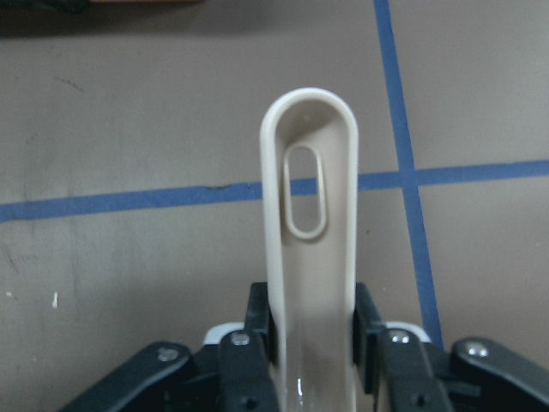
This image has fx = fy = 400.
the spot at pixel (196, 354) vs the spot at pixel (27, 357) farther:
the spot at pixel (27, 357)
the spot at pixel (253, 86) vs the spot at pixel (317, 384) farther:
the spot at pixel (253, 86)
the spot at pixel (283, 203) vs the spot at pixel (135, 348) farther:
the spot at pixel (135, 348)
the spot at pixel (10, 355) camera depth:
0.20 meters
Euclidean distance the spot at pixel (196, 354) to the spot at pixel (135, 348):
0.11 meters
